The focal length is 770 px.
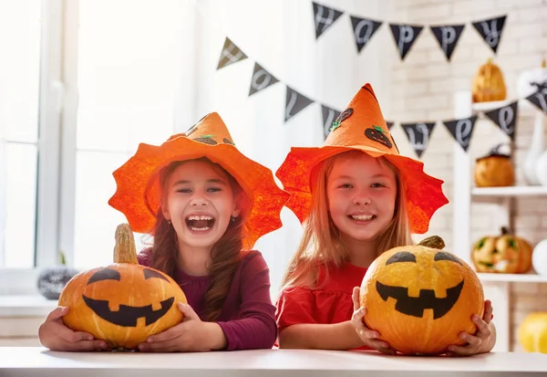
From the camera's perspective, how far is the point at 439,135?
14.6 ft

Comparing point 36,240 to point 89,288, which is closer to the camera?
point 89,288

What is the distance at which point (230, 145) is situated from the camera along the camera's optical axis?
1.66 metres

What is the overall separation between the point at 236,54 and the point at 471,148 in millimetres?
1755

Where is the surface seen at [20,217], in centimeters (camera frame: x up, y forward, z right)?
(-13, 354, -116)

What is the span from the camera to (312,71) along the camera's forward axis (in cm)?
415

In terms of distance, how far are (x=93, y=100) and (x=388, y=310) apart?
2745 millimetres

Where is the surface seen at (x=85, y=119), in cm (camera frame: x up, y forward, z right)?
(33, 374, -91)

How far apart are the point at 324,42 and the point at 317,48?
7 centimetres

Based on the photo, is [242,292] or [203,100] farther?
[203,100]

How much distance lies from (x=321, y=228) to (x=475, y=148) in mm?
2484

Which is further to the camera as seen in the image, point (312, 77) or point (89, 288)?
point (312, 77)

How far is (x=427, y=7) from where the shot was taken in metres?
4.54

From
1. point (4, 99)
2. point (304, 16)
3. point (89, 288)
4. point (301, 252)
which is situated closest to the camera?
point (89, 288)

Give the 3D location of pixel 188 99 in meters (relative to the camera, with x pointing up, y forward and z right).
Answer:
(0.45, 3.88, -0.43)

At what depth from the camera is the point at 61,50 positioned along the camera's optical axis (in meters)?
3.68

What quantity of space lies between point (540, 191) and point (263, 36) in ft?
5.14

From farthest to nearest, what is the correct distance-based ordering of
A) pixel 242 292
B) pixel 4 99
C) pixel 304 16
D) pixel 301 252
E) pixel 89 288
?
pixel 304 16, pixel 4 99, pixel 301 252, pixel 242 292, pixel 89 288

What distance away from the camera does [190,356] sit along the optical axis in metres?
1.14

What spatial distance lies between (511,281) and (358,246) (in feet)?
7.53

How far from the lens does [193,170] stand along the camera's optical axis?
174 cm

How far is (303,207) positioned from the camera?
2133 millimetres

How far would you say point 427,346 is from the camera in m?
1.28
